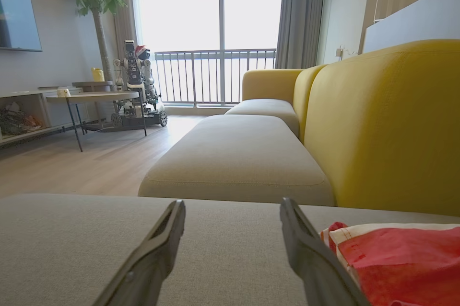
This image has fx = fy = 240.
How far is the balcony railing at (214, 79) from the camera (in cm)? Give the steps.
True span ≈ 80.5 cm
Edge pixels: (213, 50), (215, 104)
Span in pixels = √((215 - 213)² + (104 - 50)²) = 54 px
Distance from the camera = focal length × true span / span in pixels = 240 × 80.5 / 54 = 357.8 cm
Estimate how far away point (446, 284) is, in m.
0.183
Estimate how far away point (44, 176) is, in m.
1.615
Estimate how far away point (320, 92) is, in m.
1.154
